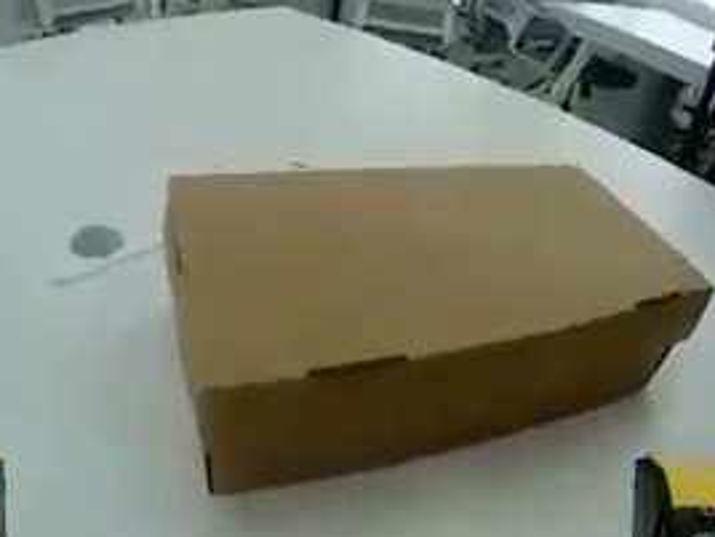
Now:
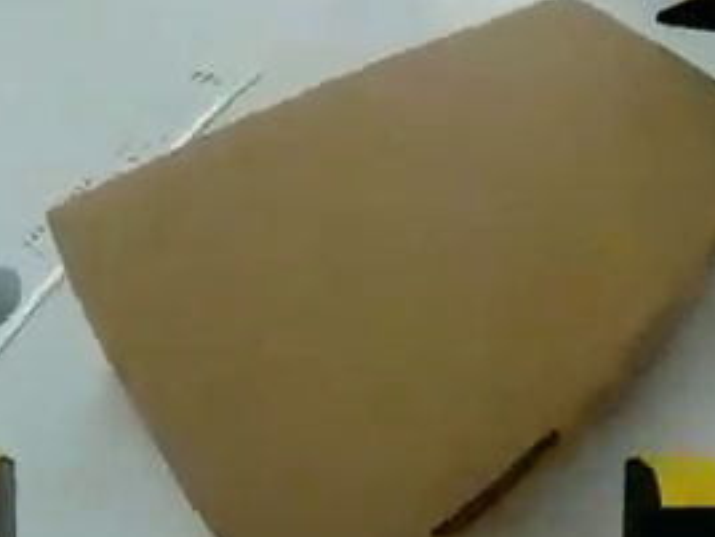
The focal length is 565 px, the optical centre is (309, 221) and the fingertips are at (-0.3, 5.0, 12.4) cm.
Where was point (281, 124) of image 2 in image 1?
[339, 179]
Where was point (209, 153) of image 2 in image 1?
[286, 180]
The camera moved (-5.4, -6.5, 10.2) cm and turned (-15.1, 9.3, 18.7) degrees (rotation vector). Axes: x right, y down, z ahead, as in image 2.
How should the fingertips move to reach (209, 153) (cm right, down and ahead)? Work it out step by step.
Same point in image 1: (286, 180)
Lens distortion: small
With the camera's turn undone = (286, 180) rotated by (15.1, -9.3, -18.7) degrees = (152, 50)
Disparity in y = 50 − 153 = -103 px
Pixels from centre = 50 − 221 = -171 px
Depth = (focal length × move down − pixels from centre × move ahead) / disparity = (565 × (-6.5) − (-171) × 10.2) / (-103) = (-3672.5 − (-1744.2)) / (-103) = -1928.3 / (-103) = 18.7 cm
Right of the camera = (x − centre x) × depth / focal length = (209 − 309) × 18.7 / 565 = -3.3 cm
Down from the camera = (y − centre y) × depth / focal length = (153 − 221) × 18.7 / 565 = -2.3 cm
From the fingertips = (right, down, depth) − fingertips = (-3.3, -2.3, 18.7) − (-0.3, 5.0, 12.4) = (-3.0, -7.3, 6.3) cm
Would the fingertips close on that exact spot? no
